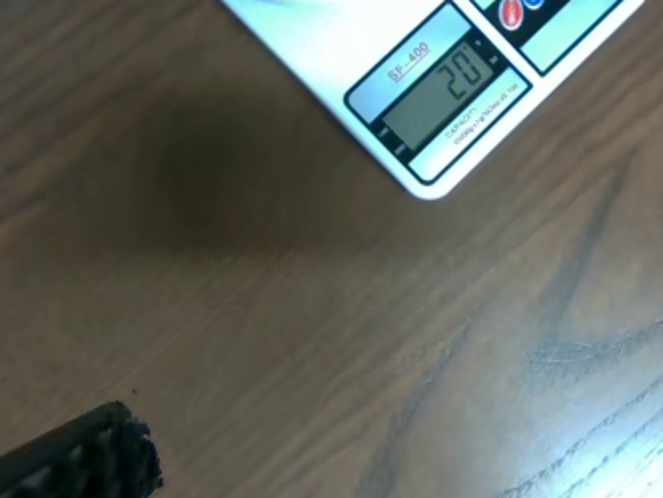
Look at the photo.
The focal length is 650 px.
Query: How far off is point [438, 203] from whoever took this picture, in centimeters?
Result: 29.9 centimeters
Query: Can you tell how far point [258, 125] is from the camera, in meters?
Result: 0.317 meters
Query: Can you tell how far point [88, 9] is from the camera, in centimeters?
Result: 33.6 centimeters
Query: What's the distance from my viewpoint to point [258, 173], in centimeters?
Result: 31.5 centimeters
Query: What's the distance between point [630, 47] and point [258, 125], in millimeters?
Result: 182 millimeters
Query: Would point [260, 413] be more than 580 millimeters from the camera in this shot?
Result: no
